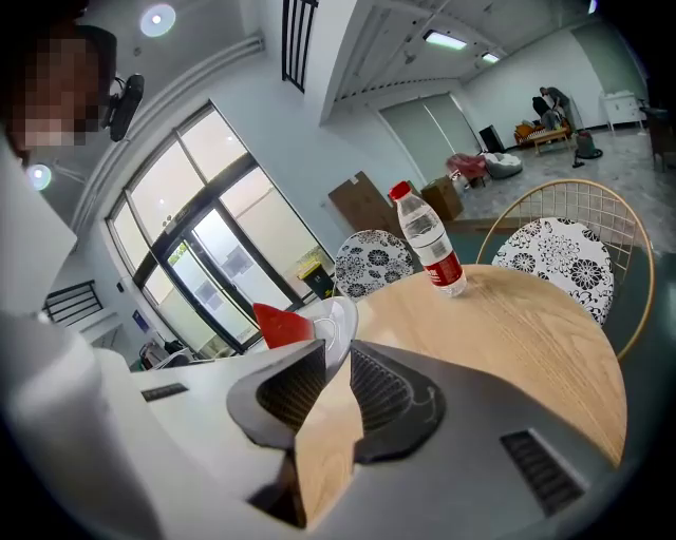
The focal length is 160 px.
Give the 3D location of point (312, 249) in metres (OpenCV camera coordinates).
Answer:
(-0.431, -0.247, 2.627)

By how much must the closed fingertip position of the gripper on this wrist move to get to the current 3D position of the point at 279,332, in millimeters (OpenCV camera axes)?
(-47, 10, 29)

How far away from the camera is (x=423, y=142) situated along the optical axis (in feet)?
8.001

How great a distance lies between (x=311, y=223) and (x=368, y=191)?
0.944m

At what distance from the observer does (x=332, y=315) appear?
5.64 inches

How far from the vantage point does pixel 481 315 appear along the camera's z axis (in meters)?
0.184

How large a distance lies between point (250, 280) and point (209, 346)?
1.752 meters

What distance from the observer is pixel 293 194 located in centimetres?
216.8

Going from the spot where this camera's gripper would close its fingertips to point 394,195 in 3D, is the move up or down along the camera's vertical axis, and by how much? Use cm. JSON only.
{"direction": "up", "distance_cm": 15.5}

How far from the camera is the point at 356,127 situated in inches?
83.91

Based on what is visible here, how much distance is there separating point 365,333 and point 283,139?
2.747 meters

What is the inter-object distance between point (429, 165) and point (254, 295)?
404.1 cm

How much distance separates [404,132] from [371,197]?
1.687 meters

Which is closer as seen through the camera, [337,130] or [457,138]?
[337,130]

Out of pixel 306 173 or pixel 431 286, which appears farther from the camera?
pixel 306 173

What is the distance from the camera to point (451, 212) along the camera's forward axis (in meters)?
2.228

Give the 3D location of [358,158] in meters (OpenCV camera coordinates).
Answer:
(0.323, -1.661, 2.233)

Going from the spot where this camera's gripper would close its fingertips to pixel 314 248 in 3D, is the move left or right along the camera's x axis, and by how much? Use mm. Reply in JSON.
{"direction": "left", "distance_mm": 390}

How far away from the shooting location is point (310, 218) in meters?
2.282

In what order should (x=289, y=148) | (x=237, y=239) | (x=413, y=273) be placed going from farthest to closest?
1. (x=237, y=239)
2. (x=289, y=148)
3. (x=413, y=273)

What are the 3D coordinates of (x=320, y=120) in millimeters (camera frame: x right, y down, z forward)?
(-261, -2151, 1902)

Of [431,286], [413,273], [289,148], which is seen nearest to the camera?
[431,286]

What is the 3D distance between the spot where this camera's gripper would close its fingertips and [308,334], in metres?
0.051

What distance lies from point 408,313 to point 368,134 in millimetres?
2968

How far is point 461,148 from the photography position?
8.364 feet

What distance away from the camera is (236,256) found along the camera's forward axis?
7.762ft
